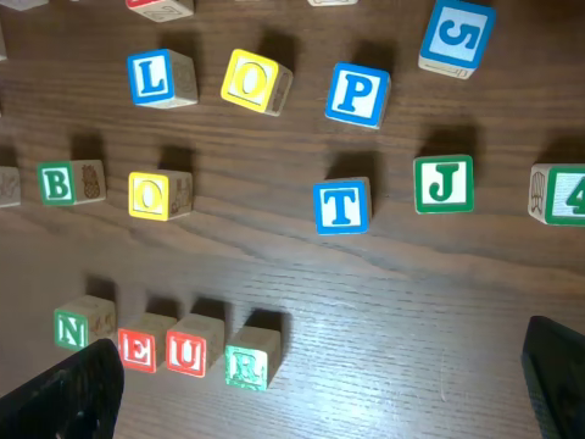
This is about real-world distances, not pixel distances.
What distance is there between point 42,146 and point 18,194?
4.7cm

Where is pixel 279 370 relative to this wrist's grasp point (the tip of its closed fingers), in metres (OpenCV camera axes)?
(-0.013, 0.076, 0.197)

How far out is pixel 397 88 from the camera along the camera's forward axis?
0.235m

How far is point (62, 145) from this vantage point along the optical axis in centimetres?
31.2

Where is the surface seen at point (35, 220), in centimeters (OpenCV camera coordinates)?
(-21.1, 0.0, 33.2)

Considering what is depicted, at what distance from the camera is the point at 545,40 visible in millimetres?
208

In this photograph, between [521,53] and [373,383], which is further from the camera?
[373,383]

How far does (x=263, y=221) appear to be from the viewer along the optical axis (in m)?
0.275

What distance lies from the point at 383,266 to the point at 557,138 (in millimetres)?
125

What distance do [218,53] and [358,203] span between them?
13.9 cm

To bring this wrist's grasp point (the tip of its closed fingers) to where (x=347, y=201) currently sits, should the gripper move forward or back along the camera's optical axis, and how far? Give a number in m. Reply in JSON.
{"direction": "forward", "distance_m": 0.130}

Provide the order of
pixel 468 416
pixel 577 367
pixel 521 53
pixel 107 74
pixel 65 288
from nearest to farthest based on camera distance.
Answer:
pixel 577 367
pixel 521 53
pixel 468 416
pixel 107 74
pixel 65 288

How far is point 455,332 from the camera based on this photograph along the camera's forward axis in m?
0.250

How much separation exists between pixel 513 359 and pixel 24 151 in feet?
1.279

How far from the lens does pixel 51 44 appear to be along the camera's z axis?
0.299 metres

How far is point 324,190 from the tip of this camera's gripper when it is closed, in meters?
0.143

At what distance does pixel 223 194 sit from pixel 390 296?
0.438 ft

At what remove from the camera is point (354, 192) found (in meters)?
0.223

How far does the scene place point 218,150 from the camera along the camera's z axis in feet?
0.903

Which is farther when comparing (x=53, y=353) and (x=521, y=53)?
(x=53, y=353)

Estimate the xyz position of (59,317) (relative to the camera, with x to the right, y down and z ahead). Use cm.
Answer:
(-17.5, 7.4, 30.3)

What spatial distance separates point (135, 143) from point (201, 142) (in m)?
0.053

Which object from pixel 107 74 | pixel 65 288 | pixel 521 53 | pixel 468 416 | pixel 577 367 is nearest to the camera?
pixel 577 367

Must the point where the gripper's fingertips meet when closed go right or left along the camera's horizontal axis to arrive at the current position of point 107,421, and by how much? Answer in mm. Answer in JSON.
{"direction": "left", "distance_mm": 46}

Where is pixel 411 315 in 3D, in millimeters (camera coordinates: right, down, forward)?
(78, 63, 256)

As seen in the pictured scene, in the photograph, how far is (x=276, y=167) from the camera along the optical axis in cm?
26.5

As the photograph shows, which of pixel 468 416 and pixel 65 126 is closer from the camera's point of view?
pixel 468 416
